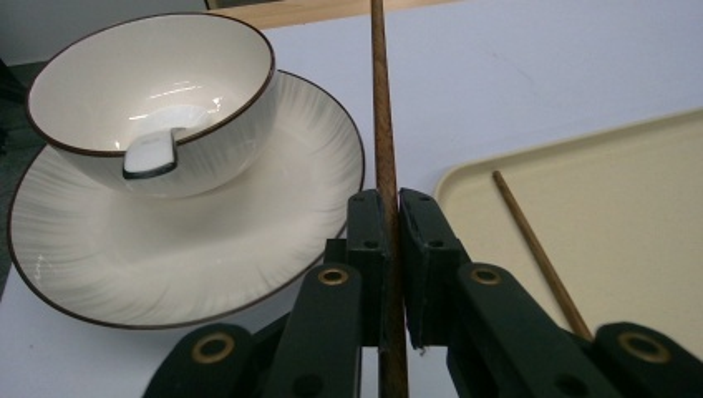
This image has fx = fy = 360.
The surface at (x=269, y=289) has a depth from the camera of 0.168 meters.
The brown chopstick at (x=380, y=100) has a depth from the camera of 0.114 meters.
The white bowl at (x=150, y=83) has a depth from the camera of 0.213 meters.
